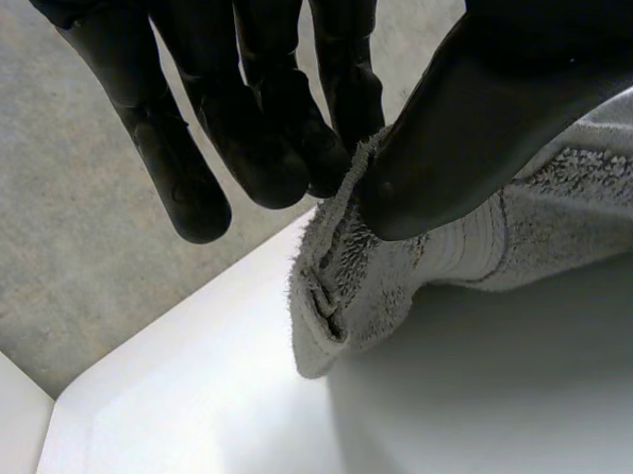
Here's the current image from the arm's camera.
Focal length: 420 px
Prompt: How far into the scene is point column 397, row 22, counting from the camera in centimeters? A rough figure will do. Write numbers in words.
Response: seventy-seven centimetres

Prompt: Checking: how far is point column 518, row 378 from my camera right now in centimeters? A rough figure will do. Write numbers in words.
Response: twenty-five centimetres

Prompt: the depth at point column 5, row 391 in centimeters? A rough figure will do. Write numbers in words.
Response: fifty-three centimetres

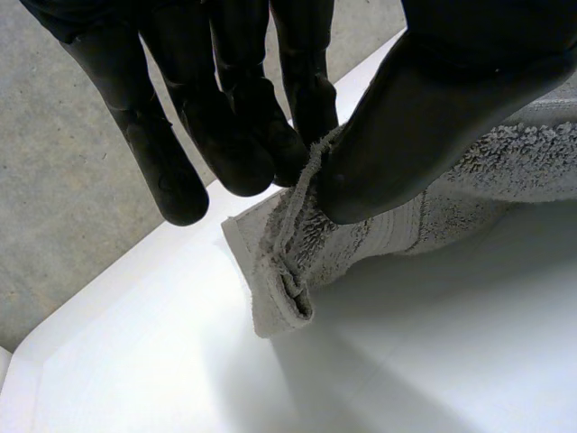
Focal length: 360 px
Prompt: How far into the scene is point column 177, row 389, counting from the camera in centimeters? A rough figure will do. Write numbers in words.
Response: twenty-eight centimetres

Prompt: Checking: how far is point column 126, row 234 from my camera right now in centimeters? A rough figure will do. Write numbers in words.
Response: sixty-three centimetres

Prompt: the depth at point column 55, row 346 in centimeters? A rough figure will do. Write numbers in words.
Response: forty-eight centimetres

